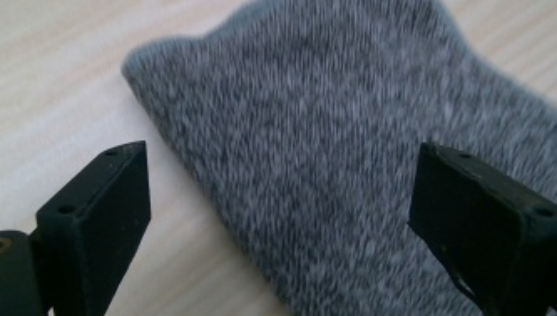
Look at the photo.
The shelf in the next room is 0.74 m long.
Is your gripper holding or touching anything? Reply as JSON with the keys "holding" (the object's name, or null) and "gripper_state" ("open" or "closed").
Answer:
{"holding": null, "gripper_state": "open"}
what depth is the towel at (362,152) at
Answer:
15 centimeters
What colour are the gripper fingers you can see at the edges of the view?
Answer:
Black
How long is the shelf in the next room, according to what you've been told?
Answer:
The shelf in the next room is 0.74 m long.
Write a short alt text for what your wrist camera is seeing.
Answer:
A piece of heathered grey fabric lies on a light wooden surface between two black gripper fingers.
